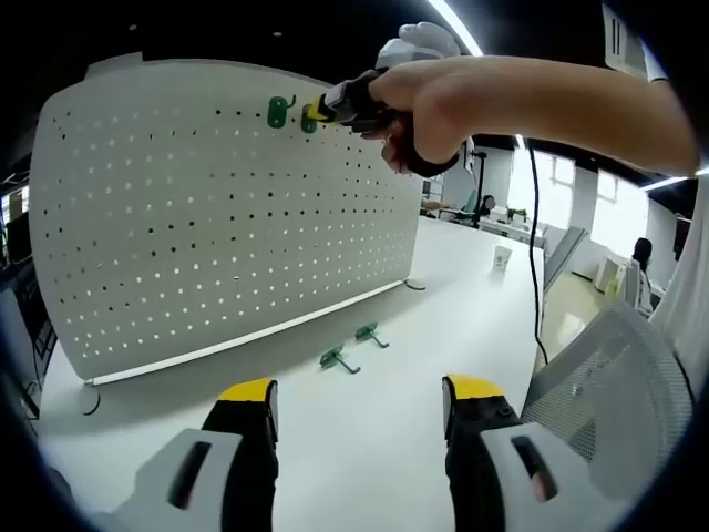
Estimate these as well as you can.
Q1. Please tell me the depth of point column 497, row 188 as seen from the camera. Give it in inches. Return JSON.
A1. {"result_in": 175}

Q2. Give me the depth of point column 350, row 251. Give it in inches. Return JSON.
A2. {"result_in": 16}

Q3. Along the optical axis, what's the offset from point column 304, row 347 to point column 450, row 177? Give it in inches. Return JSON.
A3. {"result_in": 178}

